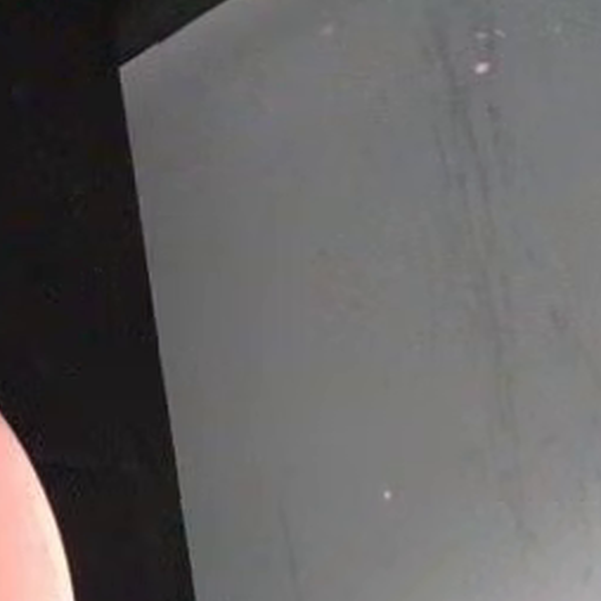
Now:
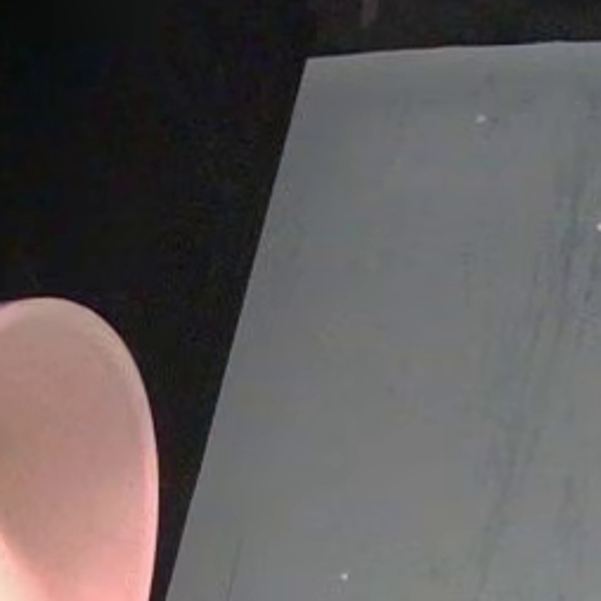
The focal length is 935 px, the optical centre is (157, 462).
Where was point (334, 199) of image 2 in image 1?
[231, 161]
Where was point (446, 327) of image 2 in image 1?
[379, 226]
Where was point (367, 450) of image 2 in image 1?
[358, 370]
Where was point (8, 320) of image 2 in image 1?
out of view
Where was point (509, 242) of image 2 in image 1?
[403, 123]
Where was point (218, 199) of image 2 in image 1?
[72, 200]
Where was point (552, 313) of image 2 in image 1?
[470, 168]
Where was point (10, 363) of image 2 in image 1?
out of view
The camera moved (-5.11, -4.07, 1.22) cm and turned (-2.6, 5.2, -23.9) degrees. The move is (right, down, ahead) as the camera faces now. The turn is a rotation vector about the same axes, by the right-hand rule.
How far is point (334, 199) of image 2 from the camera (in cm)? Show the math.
In image 1: (231, 161)
Lens distortion: small
Corrected for the turn = (231, 161) rotated by (2.6, -5.2, 23.9) degrees = (274, 157)
Shift in x = 274 - 334 = -60 px
Pixels from centre = 274 - 157 = 117 px
Depth = (focal length * move right - pixels from centre * move ahead) / shift = (935 * (-5.11) - 117 * 1.22) / (-60) = (-4777.85 - 142.74) / (-60) = -4920.59 / (-60) = 82.0 cm
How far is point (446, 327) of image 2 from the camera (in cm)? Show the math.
In image 1: (379, 226)
Lens distortion: small
Corrected for the turn = (379, 226) rotated by (2.6, -5.2, 23.9) degrees = (379, 279)
Shift in x = 379 - 446 = -67 px
Pixels from centre = 379 - 157 = 222 px
Depth = (focal length * move right - pixels from centre * move ahead) / shift = (935 * (-5.11) - 222 * 1.22) / (-67) = (-4777.85 - 270.84) / (-67) = -5048.69 / (-67) = 75.4 cm
